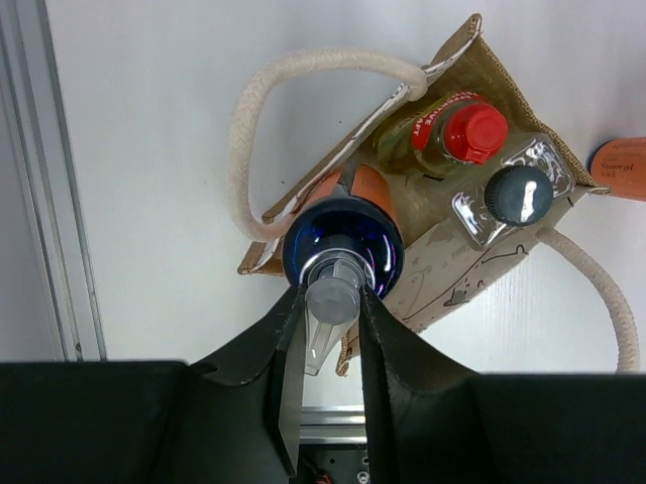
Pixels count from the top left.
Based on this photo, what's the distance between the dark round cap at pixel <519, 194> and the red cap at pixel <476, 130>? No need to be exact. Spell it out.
two inches
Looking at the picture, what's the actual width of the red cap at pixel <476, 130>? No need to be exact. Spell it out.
one inch
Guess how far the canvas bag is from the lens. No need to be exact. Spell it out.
ten inches
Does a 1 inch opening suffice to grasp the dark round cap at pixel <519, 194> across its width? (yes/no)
no
